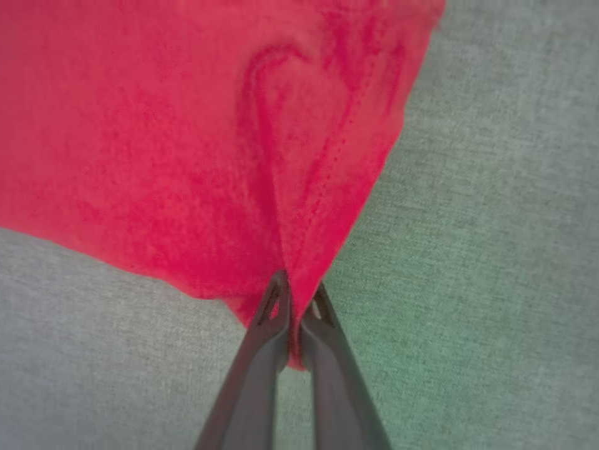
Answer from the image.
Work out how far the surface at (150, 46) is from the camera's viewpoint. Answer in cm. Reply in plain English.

9.8 cm or so.

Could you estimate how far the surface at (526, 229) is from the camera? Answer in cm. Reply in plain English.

Roughly 10.7 cm.

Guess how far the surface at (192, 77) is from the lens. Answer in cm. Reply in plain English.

Close to 9.8 cm.

